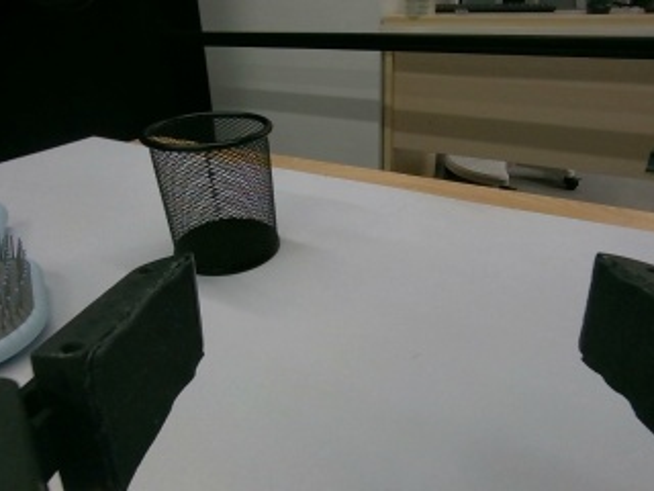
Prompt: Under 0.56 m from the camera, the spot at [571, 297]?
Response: yes

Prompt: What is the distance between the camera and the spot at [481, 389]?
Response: 21.9 cm

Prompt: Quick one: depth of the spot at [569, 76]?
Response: 118.8 cm

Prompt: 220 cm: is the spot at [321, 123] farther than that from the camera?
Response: no

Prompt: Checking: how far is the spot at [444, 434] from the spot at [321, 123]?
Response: 151.1 cm

